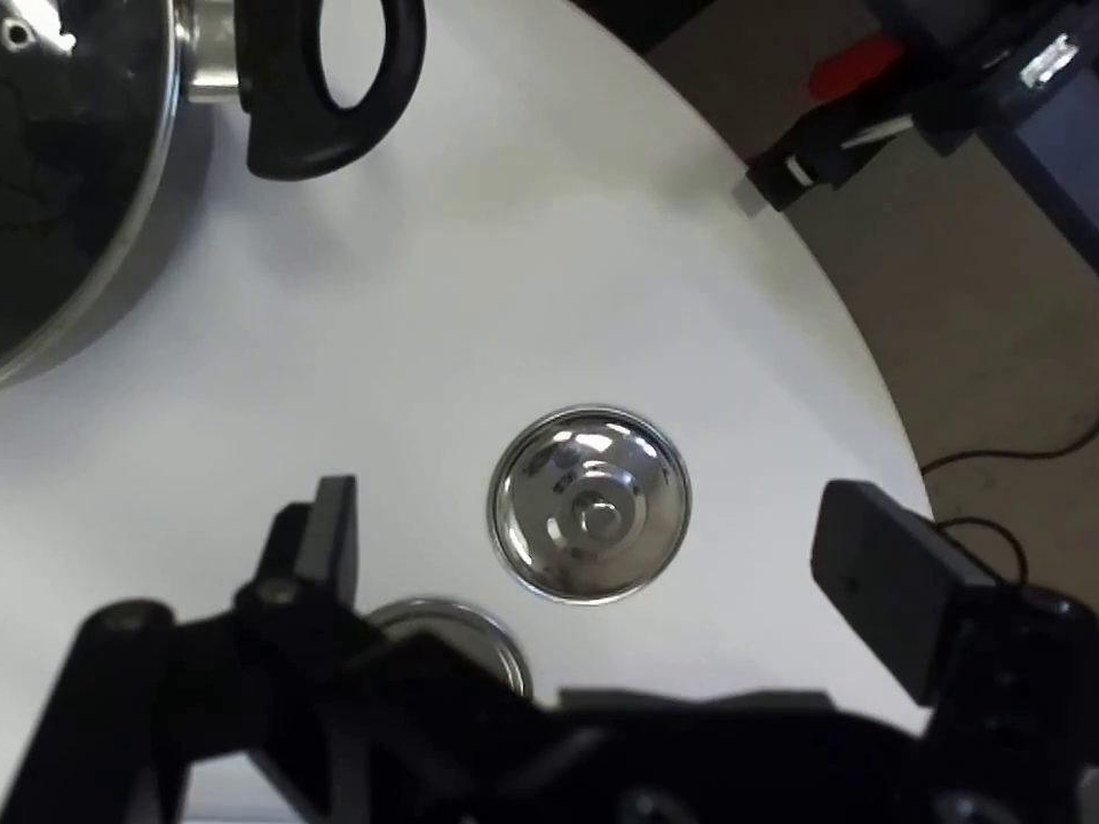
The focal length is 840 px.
Q: I'm about to grab the lid at (590, 484). How wide is it?
A: 0.046 metres
B: 0.094 metres
A: B
